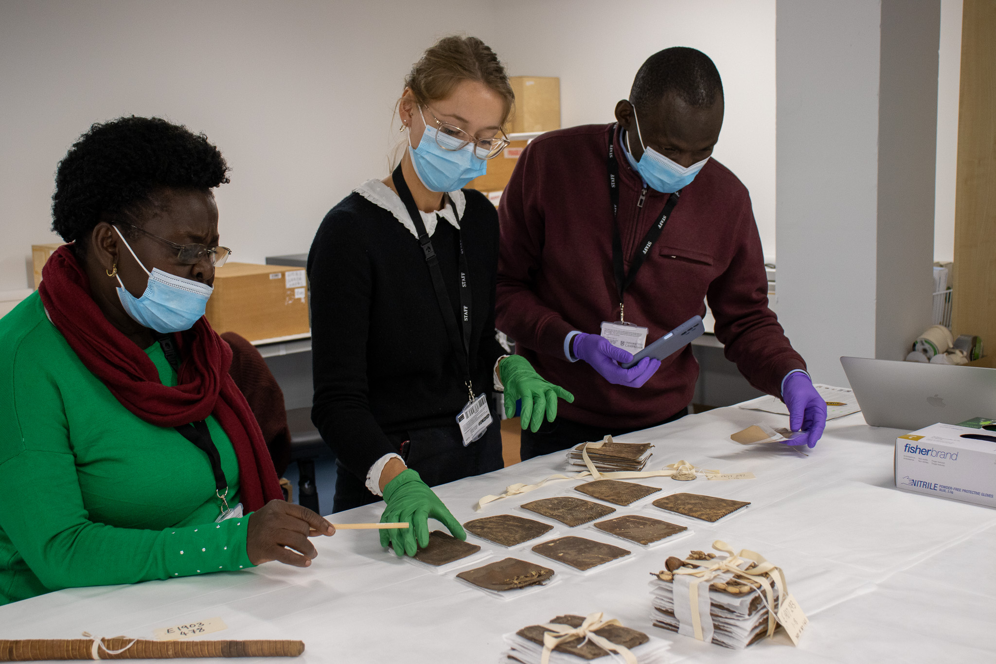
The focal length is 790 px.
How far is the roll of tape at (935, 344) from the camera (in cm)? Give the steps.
Edge pixels: (914, 350), (945, 327)
Real size: about 14.7 cm
Apparent size = sqrt((945 - 914)^2 + (350 - 327)^2) = 39 px
Depth = focal length * real size / apparent size = 790 * 14.7 / 39 = 297.8 cm
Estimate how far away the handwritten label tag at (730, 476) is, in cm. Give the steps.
Edge pixels: (705, 475), (754, 475)
Real size: about 10.1 cm
Apparent size = 754 - 705 = 49 px
Depth = focal length * real size / apparent size = 790 * 10.1 / 49 = 162.8 cm
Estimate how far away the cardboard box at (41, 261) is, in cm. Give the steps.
Edge pixels: (60, 243), (34, 288)
Real size: about 26.7 cm
Apparent size = sqrt((60 - 34)^2 + (288 - 243)^2) = 52 px
Depth = focal length * real size / apparent size = 790 * 26.7 / 52 = 405.6 cm
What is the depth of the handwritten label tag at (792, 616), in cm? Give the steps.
Edge pixels: (789, 594), (795, 645)
Real size: about 6.6 cm
Apparent size = sqrt((795 - 789)^2 + (645 - 594)^2) = 51 px
Depth = focal length * real size / apparent size = 790 * 6.6 / 51 = 102.2 cm
